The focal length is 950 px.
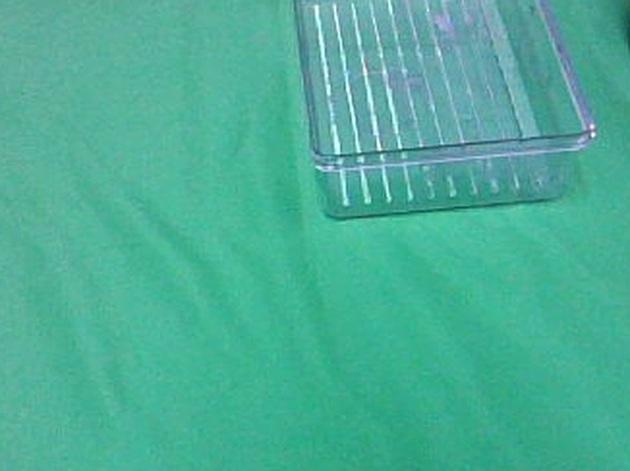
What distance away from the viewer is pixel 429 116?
20.46 inches

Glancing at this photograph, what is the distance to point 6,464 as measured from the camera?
400mm

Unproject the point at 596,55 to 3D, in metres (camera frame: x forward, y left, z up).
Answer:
(0.550, -0.160, 0.103)

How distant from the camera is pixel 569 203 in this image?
0.482 meters

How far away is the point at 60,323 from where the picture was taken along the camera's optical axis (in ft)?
1.455

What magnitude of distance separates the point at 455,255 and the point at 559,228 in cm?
5.5

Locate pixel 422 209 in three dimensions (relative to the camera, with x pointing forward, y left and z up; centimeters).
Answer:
(47.9, -5.4, 1.3)

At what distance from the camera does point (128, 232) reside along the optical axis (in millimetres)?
476

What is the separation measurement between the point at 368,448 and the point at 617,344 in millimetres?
124

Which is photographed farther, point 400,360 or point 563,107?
point 563,107

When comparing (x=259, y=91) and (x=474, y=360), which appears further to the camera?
(x=259, y=91)

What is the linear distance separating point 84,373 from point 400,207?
0.174 metres

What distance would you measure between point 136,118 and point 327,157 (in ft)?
0.428

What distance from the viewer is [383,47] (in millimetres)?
557

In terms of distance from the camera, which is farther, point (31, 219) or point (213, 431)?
point (31, 219)

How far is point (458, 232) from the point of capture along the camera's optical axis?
1.548 ft

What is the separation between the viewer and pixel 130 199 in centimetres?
48.9

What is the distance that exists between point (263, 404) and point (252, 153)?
15.0 centimetres

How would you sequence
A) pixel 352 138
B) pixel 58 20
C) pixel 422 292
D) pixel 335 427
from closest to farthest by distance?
pixel 335 427 < pixel 422 292 < pixel 352 138 < pixel 58 20

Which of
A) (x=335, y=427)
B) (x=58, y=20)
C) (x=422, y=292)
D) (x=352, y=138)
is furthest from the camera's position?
(x=58, y=20)

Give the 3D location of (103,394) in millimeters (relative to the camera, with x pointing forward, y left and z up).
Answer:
(419, 93, -70)

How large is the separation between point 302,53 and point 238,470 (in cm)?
23.0

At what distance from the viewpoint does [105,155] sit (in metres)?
0.509
